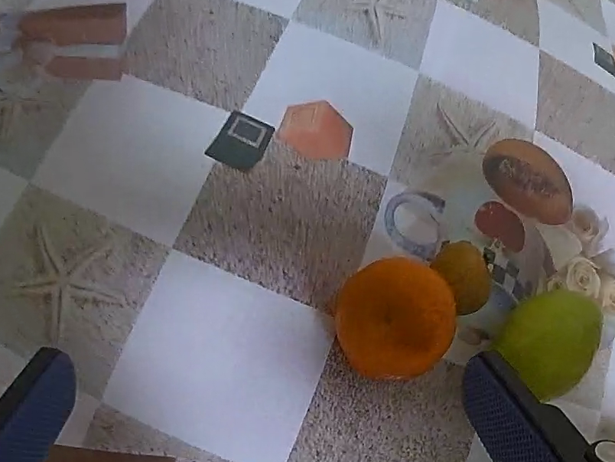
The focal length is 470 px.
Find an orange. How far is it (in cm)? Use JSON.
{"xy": [395, 312], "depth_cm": 13.6}
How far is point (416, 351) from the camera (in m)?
0.14
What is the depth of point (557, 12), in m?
0.25
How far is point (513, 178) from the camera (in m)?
0.20
